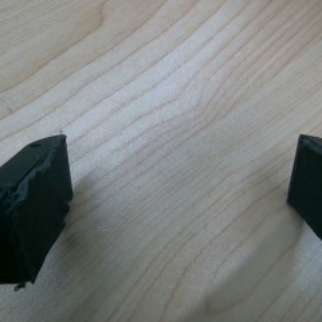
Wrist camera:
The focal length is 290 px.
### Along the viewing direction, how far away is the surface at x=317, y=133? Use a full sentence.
The surface at x=317, y=133 lies at roughly 11.2cm from the camera.

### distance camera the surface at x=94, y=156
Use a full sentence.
Relative to the camera, the surface at x=94, y=156 sits at a depth of 10.7cm.

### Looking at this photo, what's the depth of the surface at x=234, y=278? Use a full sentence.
The surface at x=234, y=278 appears at a camera distance of 9.0cm.

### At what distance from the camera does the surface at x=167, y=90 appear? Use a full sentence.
The camera's distance to the surface at x=167, y=90 comes out to 12.0cm.

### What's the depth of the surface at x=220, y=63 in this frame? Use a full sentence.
From where the picture was taken, the surface at x=220, y=63 is about 12.6cm away.

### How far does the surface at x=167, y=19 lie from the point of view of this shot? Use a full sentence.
From the lens, the surface at x=167, y=19 is about 13.7cm away.

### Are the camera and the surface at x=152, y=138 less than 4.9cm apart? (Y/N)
N.

